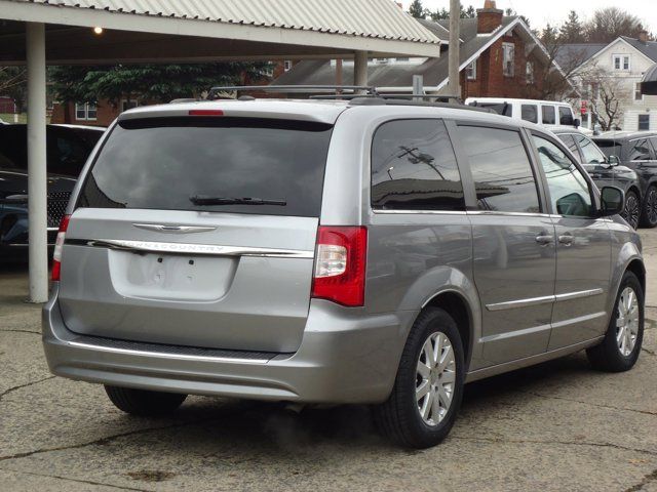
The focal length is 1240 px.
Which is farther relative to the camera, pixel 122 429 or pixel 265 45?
pixel 265 45

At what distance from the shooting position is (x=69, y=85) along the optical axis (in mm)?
44938

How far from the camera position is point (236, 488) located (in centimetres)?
535

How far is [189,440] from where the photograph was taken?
6262mm

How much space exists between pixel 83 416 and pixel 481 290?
2279 millimetres

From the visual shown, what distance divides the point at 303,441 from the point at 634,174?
53.1 feet

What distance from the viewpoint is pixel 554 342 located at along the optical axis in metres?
7.33

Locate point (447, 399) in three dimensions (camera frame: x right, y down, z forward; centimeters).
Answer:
(59, 76, 614)

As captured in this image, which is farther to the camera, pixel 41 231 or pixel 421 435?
pixel 41 231

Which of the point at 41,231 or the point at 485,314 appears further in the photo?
the point at 41,231

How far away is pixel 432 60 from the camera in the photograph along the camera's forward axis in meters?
53.6

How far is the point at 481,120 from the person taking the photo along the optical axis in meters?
6.81

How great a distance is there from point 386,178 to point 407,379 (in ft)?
3.09

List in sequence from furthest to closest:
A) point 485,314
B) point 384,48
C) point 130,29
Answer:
point 384,48 > point 130,29 > point 485,314

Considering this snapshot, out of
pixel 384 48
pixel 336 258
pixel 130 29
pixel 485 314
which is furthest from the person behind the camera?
pixel 384 48

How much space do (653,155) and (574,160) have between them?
52.5ft

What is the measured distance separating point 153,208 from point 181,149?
1.06ft

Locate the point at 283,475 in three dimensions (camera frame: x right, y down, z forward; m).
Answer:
(-0.20, 1.03, 5.58)

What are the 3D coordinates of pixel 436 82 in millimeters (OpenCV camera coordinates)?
(4451, -6730, 50906)

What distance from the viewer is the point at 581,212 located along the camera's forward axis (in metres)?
7.72

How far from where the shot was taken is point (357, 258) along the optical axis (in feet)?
17.9

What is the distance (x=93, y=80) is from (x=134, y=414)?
38.2 meters

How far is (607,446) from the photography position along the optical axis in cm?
621
